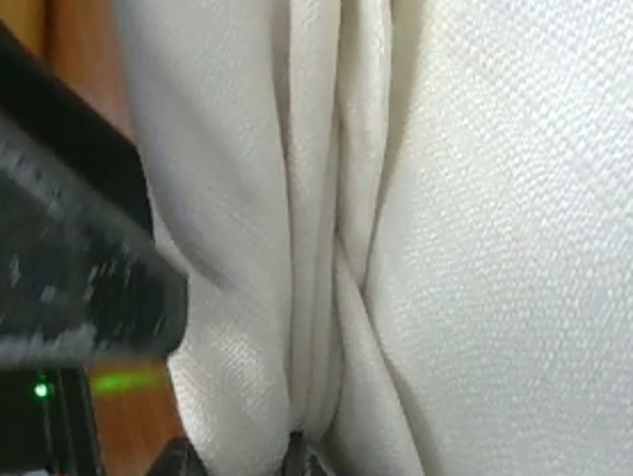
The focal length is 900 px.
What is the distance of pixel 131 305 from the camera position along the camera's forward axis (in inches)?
4.57

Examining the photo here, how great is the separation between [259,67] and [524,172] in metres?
0.051

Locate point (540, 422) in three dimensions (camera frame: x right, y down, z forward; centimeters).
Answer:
(2.5, 2.0, 9.9)

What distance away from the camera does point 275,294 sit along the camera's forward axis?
0.444 feet

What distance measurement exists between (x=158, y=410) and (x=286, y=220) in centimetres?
18.5

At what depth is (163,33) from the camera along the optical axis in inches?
5.36

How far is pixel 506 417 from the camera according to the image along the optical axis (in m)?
0.106

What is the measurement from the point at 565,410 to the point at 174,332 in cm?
5.0

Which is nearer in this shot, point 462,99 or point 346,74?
point 462,99

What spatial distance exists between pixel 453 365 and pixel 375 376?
0.021 meters

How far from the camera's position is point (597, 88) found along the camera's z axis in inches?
3.63

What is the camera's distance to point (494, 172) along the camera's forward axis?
0.109 meters

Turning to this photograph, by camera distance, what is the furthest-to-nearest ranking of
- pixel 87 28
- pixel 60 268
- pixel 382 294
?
pixel 87 28 → pixel 382 294 → pixel 60 268

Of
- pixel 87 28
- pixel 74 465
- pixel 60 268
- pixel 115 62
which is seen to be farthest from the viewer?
pixel 74 465

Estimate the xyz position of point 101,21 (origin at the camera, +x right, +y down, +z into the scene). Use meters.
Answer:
(-0.080, -0.079, 0.339)

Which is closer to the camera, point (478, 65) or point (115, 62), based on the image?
point (478, 65)

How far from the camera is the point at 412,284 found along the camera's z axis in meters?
0.130

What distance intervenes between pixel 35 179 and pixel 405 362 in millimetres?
58

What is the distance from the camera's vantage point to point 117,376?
0.379m

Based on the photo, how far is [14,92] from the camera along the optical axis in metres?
0.169

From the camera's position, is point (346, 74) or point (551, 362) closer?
point (551, 362)

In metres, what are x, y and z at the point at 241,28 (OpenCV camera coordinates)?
(-0.011, -0.031, 0.137)
